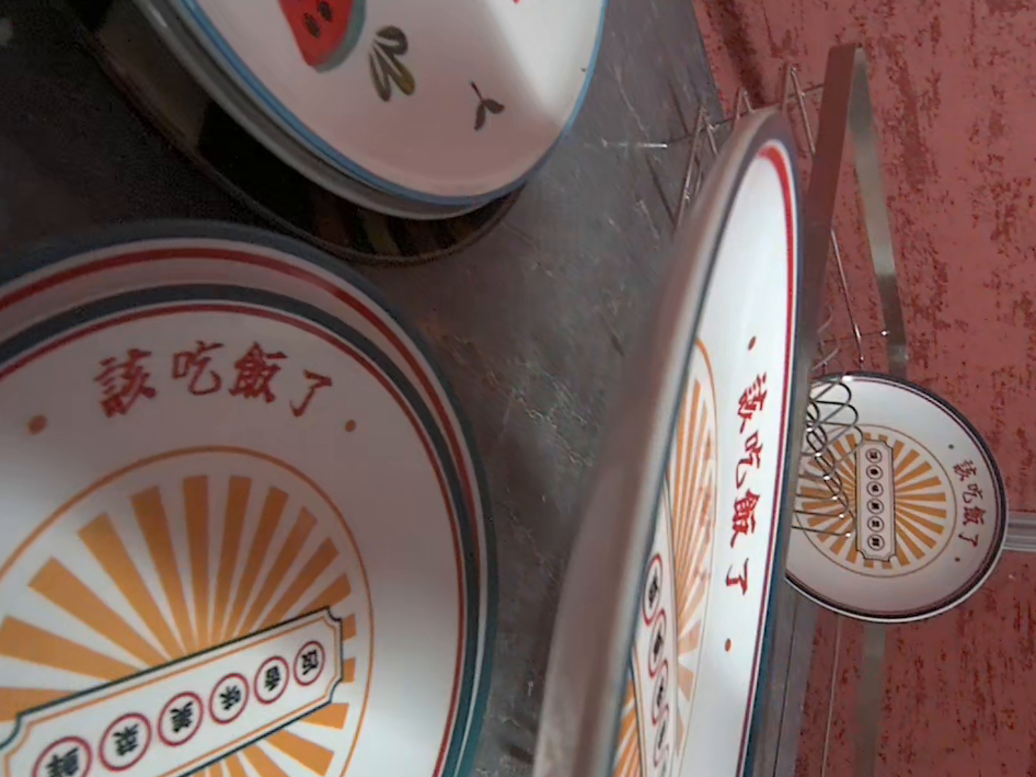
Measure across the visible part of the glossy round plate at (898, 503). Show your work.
Real size ≈ 17.2 cm
Opposite edges: (888, 622), (912, 384)
Size in pixels = √((912 − 888)² + (622 − 384)²) = 239 px
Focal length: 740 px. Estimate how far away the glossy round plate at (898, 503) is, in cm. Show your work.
Distance = focal length × real size / size in pixels = 740 × 17.2 / 239 = 53.3 cm
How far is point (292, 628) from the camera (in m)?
0.20
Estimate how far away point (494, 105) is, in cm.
25.1
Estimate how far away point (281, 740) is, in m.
0.20
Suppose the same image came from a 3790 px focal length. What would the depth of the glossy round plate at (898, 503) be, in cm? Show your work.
Distance = focal length × real size / size in pixels = 3790 × 17.2 / 239 = 272.8 cm
